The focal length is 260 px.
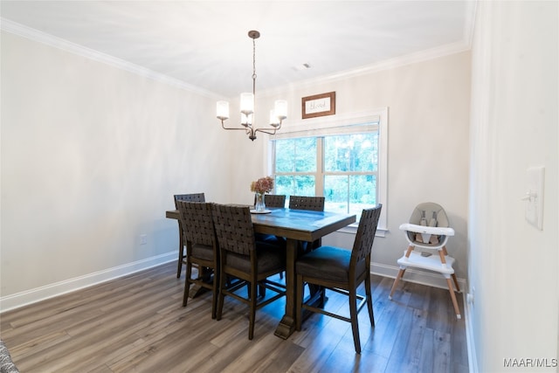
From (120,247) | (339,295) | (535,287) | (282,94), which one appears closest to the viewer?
(535,287)

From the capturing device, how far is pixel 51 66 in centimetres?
269

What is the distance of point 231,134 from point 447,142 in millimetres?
3368

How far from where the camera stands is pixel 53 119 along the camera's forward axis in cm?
271

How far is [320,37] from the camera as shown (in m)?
2.64

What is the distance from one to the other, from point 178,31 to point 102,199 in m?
2.10

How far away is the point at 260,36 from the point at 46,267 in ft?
10.7

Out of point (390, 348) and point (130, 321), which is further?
point (130, 321)

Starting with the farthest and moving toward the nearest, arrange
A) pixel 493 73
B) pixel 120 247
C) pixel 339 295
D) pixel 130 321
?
pixel 120 247 → pixel 339 295 → pixel 130 321 → pixel 493 73

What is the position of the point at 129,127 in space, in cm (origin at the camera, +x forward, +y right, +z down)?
(333, -194, -76)

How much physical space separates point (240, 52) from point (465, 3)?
2.16 m

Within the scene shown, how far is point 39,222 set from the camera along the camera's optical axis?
264cm

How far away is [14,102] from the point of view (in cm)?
246

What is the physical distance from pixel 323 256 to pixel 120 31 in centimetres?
290

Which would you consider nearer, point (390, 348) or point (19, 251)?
point (390, 348)

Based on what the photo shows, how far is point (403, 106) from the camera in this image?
122 inches

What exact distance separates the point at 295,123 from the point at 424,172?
6.25 feet

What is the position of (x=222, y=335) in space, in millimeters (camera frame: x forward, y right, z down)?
(2055, -457, 1185)

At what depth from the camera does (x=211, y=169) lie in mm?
4457

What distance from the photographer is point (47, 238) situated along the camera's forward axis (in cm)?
270

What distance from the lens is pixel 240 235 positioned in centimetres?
205

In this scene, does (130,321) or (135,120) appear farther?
(135,120)

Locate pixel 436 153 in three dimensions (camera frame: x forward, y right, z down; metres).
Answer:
(2.90, 1.77, -0.37)
